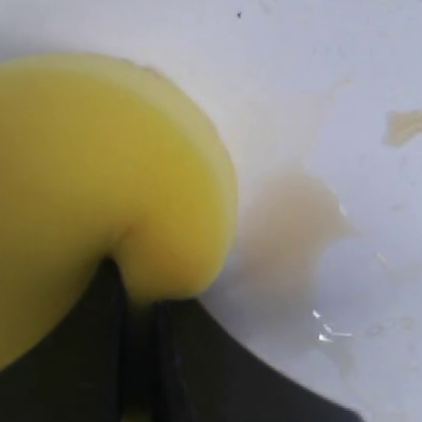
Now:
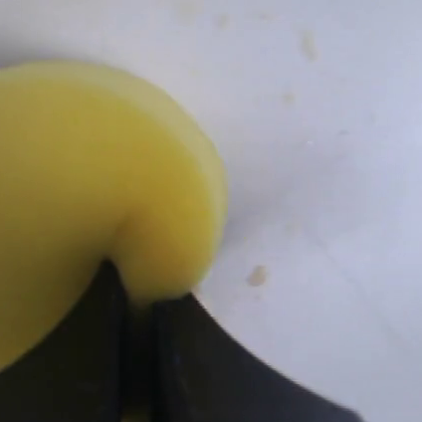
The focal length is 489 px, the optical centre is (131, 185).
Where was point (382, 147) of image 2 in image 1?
out of view
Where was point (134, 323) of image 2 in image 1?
on the gripper
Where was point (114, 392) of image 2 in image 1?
on the gripper
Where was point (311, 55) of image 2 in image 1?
out of view
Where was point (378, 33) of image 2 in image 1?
out of view
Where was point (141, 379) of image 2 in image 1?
on the gripper
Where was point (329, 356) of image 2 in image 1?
out of view
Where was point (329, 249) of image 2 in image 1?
out of view
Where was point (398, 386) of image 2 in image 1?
out of view
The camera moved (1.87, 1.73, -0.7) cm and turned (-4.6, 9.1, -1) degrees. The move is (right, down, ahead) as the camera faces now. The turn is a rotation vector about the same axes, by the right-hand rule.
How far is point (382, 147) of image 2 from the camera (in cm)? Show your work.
Match in image 1: out of view, so can't triangulate
Depth ~ 12.3 cm
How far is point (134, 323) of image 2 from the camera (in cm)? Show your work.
Match in image 1: it moves with the camera, so can't triangulate
Depth ~ 10.2 cm
